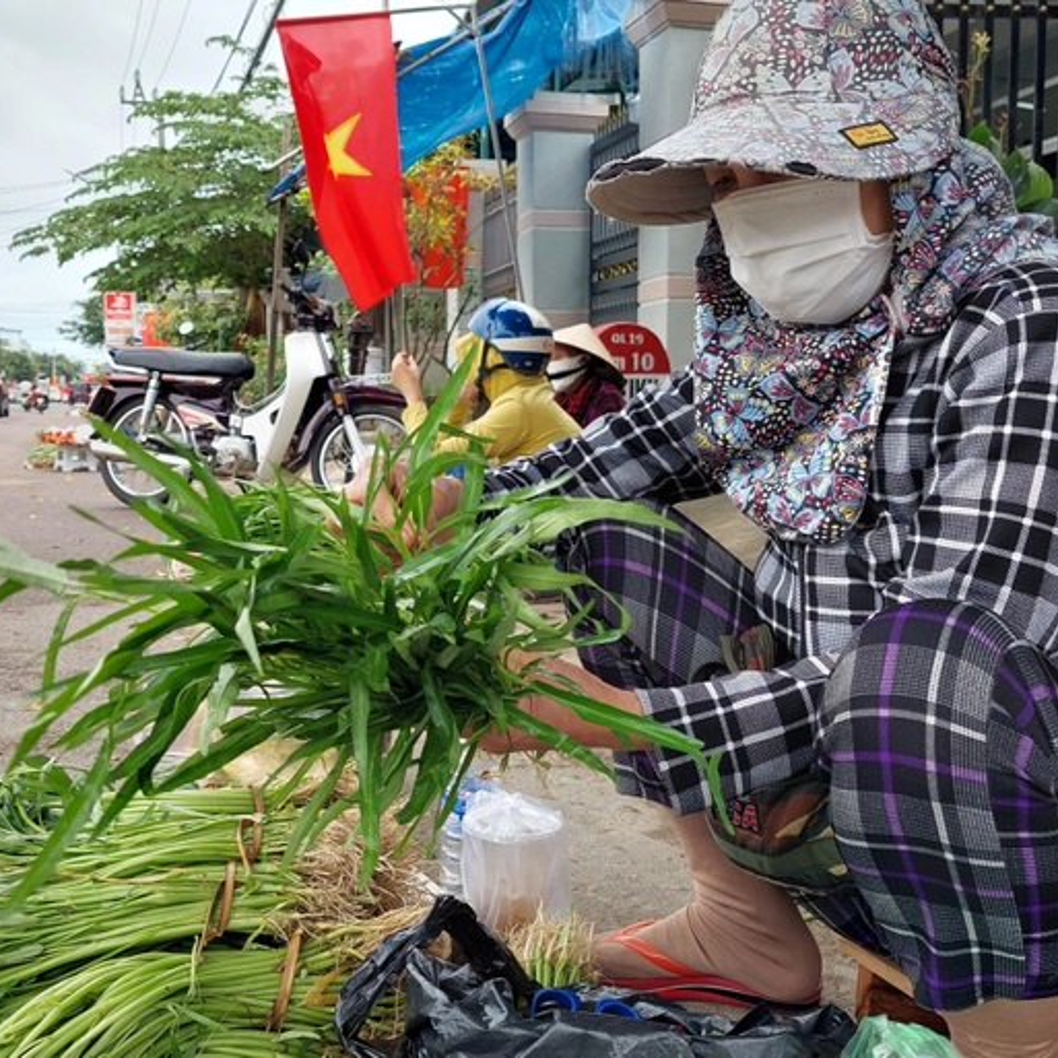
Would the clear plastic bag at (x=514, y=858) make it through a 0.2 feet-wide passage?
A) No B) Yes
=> A
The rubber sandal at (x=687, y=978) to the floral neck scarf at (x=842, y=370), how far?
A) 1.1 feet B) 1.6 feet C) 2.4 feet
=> B
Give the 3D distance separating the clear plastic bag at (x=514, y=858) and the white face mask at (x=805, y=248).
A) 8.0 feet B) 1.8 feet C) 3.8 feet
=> B
